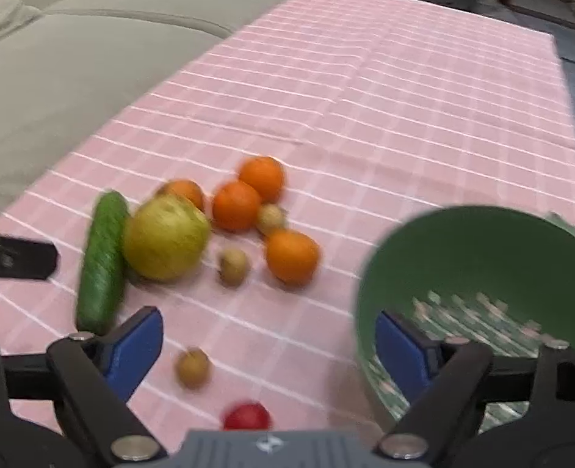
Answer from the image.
> Range to the green colander at <504, 272> in cm?
31.7 centimeters
> So which is further, the pink checked desk at <400, 88> or the surface at <90, 467>?
the pink checked desk at <400, 88>
> Is the surface at <452, 88> more than 100 centimeters from where the picture was taken? True or false?
false
